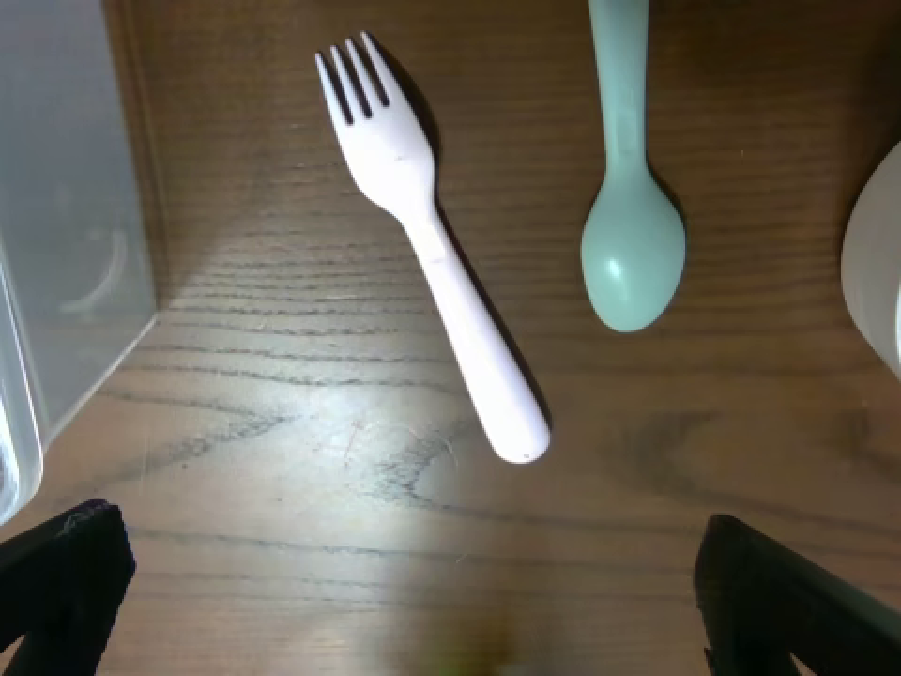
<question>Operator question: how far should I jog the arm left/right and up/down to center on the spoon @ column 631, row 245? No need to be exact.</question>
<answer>I'd say 0.07 m to the right and 0.02 m up.</answer>
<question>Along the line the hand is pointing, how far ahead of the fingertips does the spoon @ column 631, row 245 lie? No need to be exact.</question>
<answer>Still 0.12 m.</answer>
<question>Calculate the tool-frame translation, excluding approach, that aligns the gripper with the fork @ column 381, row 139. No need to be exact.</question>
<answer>The alignment correction needed for the fork @ column 381, row 139 in gripper coordinates is 0.01 m to the left and 0.05 m up.</answer>
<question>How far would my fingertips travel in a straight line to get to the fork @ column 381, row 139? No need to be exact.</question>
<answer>I'd put it at 0.13 m.</answer>
